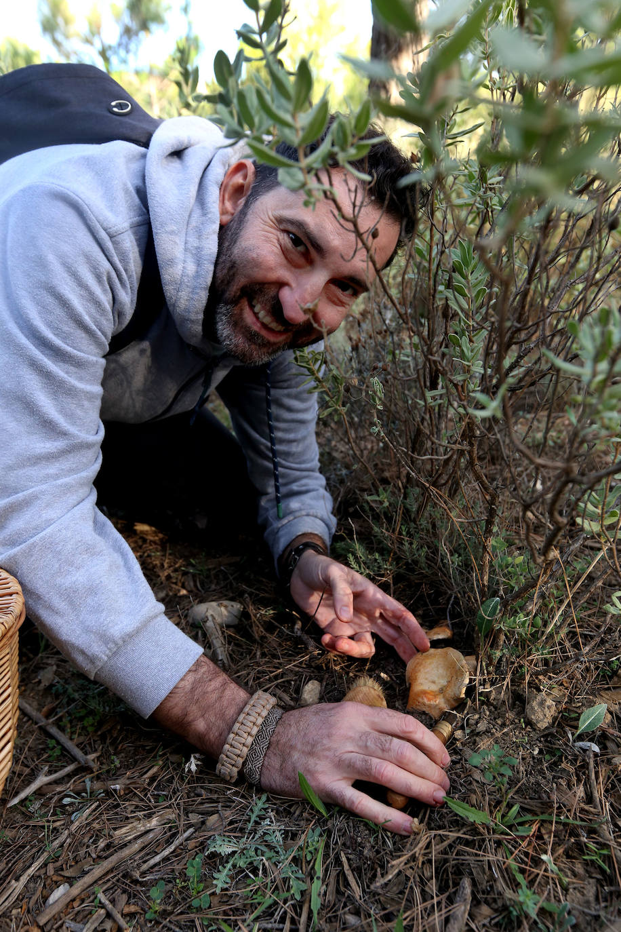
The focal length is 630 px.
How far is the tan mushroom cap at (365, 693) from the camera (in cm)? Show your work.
Edge pixels: (344, 697), (386, 705)
True size ≈ 3.6 cm
Size in the image = sqrt((386 - 344)^2 + (705 - 697)^2) = 43 px
Depth = focal length * true size / size in the image = 630 * 3.6 / 43 = 52.7 cm
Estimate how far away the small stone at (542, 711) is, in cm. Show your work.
Edge pixels: (540, 692), (540, 729)
True size ≈ 2.9 cm
Size in the image = 729 - 692 = 37 px
Depth = focal length * true size / size in the image = 630 * 2.9 / 37 = 49.4 cm
